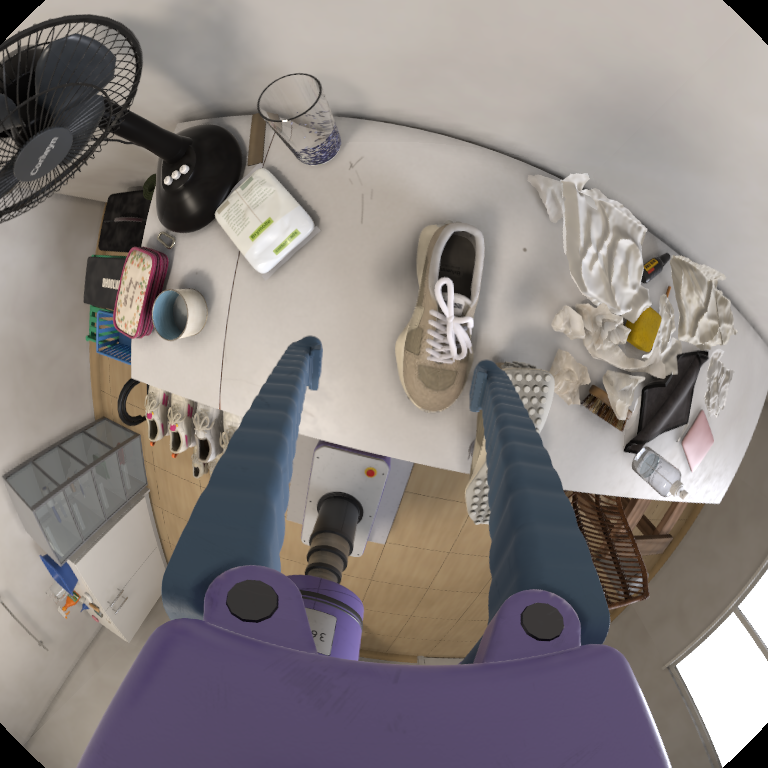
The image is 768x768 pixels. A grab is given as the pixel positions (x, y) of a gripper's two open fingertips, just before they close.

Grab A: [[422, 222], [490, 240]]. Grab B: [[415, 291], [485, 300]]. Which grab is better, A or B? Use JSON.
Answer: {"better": "B", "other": "off_balance"}

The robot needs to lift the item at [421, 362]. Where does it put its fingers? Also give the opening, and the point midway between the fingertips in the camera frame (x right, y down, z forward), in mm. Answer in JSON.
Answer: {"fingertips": [[412, 313], [482, 312]], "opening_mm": 90, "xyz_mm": [79, -88, 370]}

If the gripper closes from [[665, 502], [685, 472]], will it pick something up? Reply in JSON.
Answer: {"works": true}

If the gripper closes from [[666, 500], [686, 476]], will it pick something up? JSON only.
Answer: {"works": true}

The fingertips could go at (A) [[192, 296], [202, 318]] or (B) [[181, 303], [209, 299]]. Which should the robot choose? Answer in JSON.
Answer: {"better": "B", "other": "finger_hits_object"}

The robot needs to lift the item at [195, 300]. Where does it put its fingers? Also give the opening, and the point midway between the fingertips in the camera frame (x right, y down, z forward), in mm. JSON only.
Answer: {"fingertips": [[189, 285], [194, 338]], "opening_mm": 90, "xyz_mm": [-317, -119, 432]}

